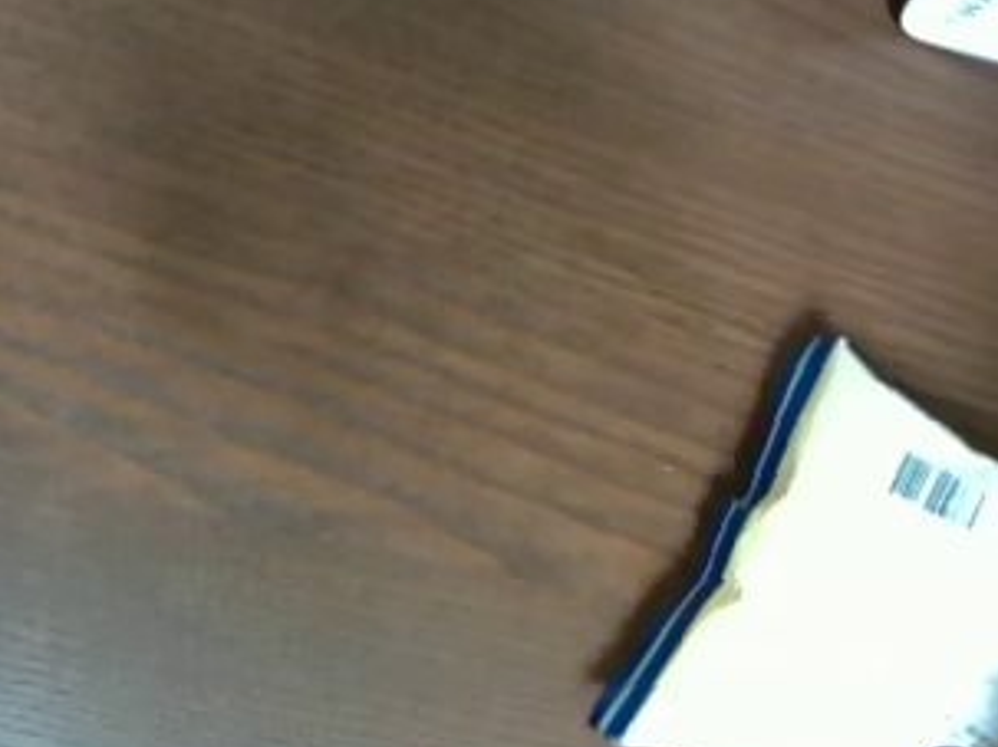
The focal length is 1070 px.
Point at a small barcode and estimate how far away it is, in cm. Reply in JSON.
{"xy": [927, 482], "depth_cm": 31.9}
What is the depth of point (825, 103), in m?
0.344
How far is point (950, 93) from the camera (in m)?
0.354
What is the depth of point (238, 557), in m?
0.301
